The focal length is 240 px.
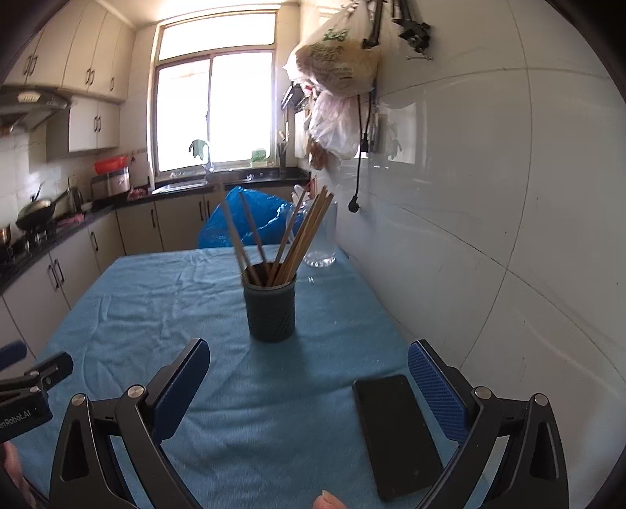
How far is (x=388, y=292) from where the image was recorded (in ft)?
2.083

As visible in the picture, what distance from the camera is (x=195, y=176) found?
180.1 cm

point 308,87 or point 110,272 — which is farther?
point 308,87

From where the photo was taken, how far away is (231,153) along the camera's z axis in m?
1.870

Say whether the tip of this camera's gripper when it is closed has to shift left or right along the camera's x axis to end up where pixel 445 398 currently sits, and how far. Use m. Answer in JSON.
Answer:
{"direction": "right", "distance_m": 0.050}

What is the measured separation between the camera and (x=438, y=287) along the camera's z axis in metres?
0.423

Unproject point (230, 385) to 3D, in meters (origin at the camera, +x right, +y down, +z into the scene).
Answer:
(-0.101, 0.149, 0.274)

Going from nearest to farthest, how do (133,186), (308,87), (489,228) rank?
(489,228)
(308,87)
(133,186)

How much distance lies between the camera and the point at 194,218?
1.464 metres

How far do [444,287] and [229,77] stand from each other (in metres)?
2.278

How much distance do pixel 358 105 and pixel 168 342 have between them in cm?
79.4

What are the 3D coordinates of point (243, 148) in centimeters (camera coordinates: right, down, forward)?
(-57.3, -108.3, 186.6)

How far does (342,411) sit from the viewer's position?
245 millimetres

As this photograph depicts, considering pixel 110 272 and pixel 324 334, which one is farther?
pixel 110 272

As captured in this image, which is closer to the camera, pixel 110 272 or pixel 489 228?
pixel 489 228

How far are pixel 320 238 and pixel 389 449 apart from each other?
0.456m

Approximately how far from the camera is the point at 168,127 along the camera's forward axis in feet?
5.316

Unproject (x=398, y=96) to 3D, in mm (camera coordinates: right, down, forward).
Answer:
(216, -420, 434)

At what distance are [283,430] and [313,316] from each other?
8.43 inches

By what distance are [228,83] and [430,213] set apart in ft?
6.957

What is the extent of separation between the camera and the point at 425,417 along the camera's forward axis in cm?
22.4

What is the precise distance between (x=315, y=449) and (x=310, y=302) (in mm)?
280

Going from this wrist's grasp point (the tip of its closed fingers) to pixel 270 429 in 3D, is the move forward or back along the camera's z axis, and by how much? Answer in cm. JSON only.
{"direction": "forward", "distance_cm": 9.3}

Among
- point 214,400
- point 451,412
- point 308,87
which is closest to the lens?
point 451,412

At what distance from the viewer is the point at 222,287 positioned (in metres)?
0.484

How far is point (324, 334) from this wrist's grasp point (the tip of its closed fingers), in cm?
25.0

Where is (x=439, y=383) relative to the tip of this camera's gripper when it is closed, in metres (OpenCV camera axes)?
(0.050, 0.007, -0.054)
